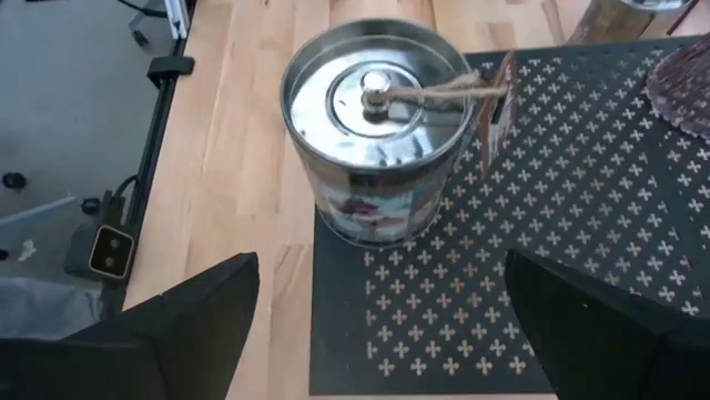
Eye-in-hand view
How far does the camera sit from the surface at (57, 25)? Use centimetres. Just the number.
183.0
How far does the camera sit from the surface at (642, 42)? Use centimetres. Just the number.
24.7
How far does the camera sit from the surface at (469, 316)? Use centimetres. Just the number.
18.6
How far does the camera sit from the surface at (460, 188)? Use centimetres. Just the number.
21.7
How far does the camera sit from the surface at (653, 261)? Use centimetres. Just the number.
19.1
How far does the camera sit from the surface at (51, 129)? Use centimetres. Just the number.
155.5
